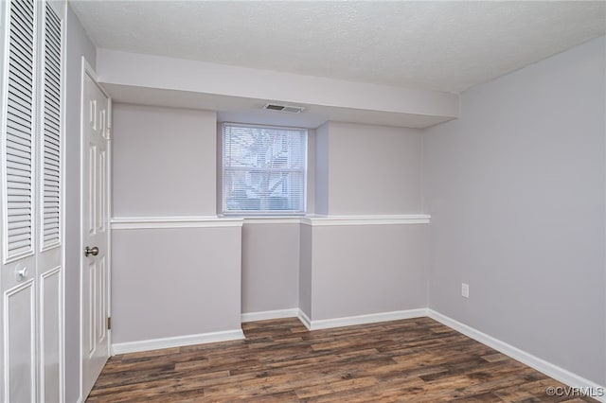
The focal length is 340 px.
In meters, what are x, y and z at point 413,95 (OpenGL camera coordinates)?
(1.04, 1.01, -3.22)

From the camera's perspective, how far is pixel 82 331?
211 centimetres

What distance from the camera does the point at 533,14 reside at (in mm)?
1938

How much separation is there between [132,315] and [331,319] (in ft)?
6.08

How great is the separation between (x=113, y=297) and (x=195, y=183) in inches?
46.1

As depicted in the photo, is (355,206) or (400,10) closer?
(400,10)

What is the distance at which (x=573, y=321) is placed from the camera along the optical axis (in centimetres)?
235

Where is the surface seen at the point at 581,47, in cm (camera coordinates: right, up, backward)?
(189, 104, -230)

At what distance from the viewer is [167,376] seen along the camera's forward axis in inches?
97.5

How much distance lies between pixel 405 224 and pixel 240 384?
233 cm

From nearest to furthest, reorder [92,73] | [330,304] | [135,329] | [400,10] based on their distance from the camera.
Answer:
1. [400,10]
2. [92,73]
3. [135,329]
4. [330,304]

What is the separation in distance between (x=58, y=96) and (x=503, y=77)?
3.20 meters

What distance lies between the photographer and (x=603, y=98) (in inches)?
85.7

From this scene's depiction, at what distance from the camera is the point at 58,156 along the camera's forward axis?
5.75 ft

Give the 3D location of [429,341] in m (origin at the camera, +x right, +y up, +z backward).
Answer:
(1.16, -1.28, -3.12)

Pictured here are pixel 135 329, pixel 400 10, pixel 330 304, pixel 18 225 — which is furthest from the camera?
pixel 330 304

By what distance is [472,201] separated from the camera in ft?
10.5

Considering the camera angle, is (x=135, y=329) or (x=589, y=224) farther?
(x=135, y=329)

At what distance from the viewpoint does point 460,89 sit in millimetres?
3232

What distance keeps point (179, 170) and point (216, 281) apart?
106 cm

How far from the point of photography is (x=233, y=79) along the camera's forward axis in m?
2.69

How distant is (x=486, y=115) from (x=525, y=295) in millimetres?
1566

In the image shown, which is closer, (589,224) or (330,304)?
(589,224)
